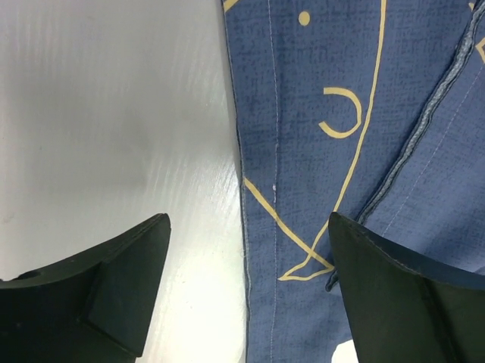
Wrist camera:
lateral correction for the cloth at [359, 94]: right
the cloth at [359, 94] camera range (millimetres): 177
